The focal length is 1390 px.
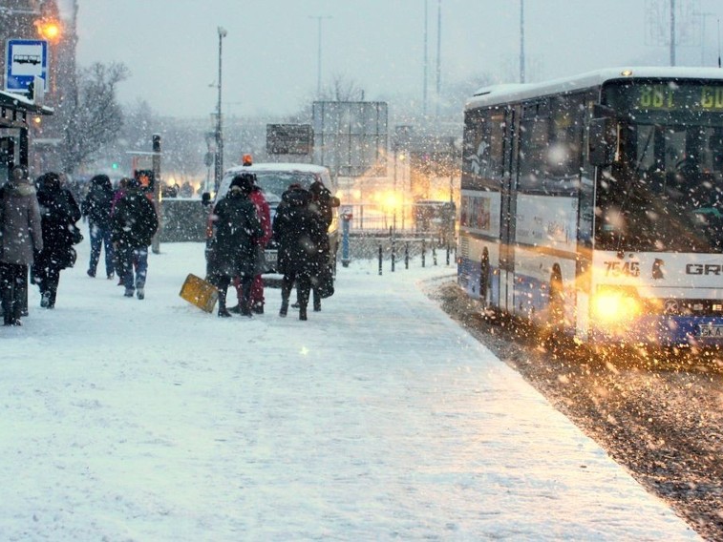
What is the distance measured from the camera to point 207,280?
20.0m

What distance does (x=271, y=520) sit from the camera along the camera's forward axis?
6850 millimetres

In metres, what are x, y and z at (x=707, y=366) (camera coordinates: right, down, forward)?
(3.83, 1.06, 15.42)

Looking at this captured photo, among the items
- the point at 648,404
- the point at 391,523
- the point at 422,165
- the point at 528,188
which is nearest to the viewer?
the point at 391,523

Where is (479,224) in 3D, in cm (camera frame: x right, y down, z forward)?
(179, -70, 2106)

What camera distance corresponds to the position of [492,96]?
20495mm

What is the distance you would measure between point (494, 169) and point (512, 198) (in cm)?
130

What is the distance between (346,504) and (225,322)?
10707 millimetres

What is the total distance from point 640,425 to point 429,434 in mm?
2071

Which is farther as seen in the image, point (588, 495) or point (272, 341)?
point (272, 341)

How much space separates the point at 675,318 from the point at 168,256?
22193 mm

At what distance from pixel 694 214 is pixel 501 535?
8755 millimetres

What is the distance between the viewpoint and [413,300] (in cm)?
2336

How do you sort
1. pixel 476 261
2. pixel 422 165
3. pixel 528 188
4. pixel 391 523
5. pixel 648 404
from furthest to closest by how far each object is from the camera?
pixel 422 165 > pixel 476 261 > pixel 528 188 > pixel 648 404 > pixel 391 523

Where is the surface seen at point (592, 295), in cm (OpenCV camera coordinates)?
(241, 25, 1452)

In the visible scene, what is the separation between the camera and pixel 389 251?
1634 inches

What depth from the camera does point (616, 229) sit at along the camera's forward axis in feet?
47.9

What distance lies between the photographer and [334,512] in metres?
7.05

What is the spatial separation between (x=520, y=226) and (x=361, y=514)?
37.8ft

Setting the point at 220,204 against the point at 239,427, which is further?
the point at 220,204

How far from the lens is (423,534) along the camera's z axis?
664cm

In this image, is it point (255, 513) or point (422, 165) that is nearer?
point (255, 513)

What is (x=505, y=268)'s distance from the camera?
1918 centimetres
